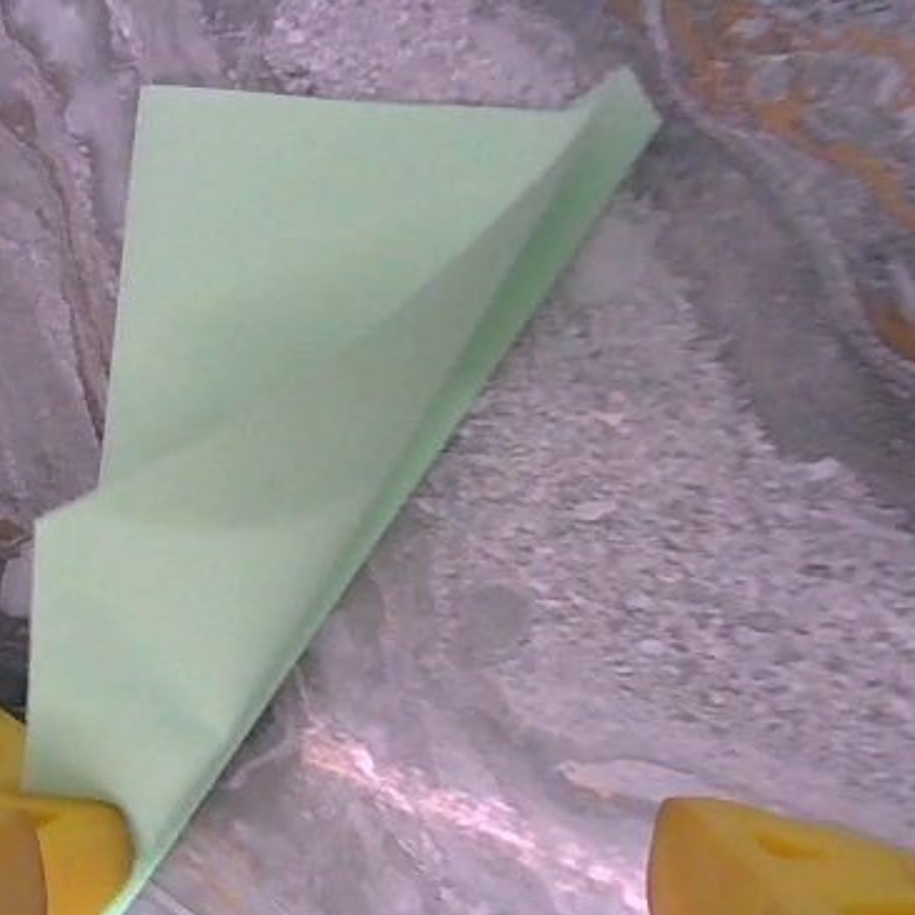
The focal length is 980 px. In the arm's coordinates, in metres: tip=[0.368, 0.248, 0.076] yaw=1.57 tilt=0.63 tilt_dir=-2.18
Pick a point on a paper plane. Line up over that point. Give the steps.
Paper plane: pixel (286, 381)
Spot straight below the gripper: (551, 683)
Gap right in the image ≈ -0.043 m
Gap up in the image ≈ 0.045 m
Image right, in the arm's axes = (cos(yaw), sin(yaw)) = (cos(1.57), sin(1.57)) = (0.001, 1.000)
Image up, in the arm's axes = (-sin(yaw), cos(yaw)) = (-1.000, 0.001)
Move = gap right × image right + gap up × image up = -0.043 × (0.001, 1.000) + 0.045 × (-1.000, 0.001) = (-0.045, -0.043) m
Goal = tip + move = (0.368, 0.248) + (-0.045, -0.043) = (0.323, 0.205) m
Distance to move = √((-0.045)² + (-0.043)²) = 0.062 m
Lined up before the move (within 0.02 m)? 0.062 ≥ 0.02, so no
